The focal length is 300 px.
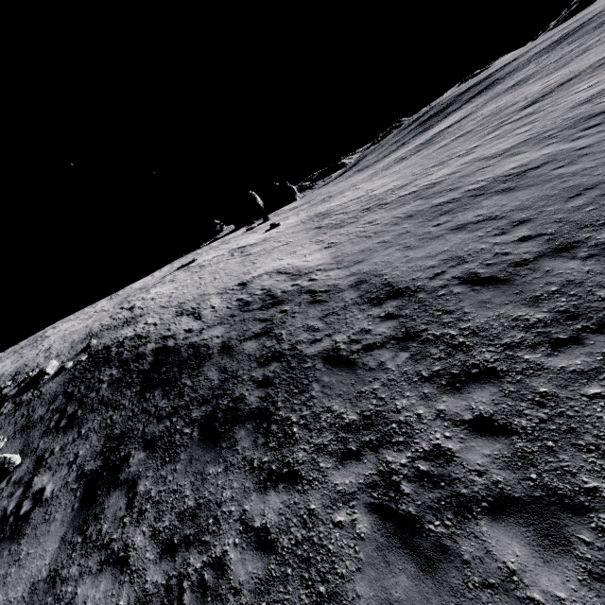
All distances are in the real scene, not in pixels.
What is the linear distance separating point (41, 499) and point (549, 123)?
87.1 feet

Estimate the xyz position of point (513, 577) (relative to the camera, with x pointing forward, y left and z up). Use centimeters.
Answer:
(325, -227, -295)

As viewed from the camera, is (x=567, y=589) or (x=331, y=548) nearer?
(x=567, y=589)

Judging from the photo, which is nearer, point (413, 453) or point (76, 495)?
point (413, 453)

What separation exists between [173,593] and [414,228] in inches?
526

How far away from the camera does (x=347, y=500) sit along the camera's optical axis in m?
4.89

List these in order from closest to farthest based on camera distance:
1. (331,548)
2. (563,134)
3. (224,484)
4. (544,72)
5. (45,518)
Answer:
(331,548)
(224,484)
(45,518)
(563,134)
(544,72)

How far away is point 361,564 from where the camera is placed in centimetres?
408

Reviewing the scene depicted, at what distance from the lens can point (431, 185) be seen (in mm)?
17453

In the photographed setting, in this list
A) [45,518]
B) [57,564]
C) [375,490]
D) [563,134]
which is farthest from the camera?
[563,134]

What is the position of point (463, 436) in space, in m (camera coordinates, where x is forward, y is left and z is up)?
(4.74, -2.53, -2.10)

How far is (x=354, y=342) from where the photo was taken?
8.30m

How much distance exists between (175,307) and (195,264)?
1780 centimetres

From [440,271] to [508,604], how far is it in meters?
7.36

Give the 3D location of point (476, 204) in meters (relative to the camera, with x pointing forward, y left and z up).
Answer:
(11.61, -6.69, 3.75)

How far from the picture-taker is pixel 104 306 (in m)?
34.2

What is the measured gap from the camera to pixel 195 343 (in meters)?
14.0

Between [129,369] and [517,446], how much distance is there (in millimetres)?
15708

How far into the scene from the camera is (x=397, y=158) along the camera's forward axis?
151ft

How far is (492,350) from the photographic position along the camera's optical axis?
5.72 meters

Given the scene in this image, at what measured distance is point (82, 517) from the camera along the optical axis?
320 inches

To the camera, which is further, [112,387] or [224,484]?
[112,387]

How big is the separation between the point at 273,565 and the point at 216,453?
11.1ft
